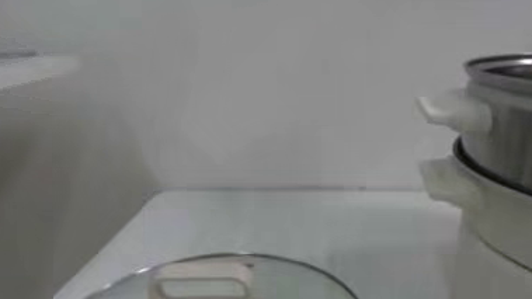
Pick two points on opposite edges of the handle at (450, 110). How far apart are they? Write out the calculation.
True span ≈ 5.1 cm
Endpoints: (420, 110), (490, 110)
Span in pixels = 490 - 420 = 70 px
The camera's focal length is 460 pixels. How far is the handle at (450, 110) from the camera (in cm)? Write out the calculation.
Distance from the camera = focal length × true span / span in pixels = 460 × 5.1 / 70 = 33.5 cm
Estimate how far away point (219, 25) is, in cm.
64.3
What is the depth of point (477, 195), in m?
0.35
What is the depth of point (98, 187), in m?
0.74
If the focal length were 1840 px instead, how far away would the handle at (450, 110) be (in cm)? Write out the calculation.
Distance from the camera = focal length × true span / span in pixels = 1840 × 5.1 / 70 = 134.1 cm
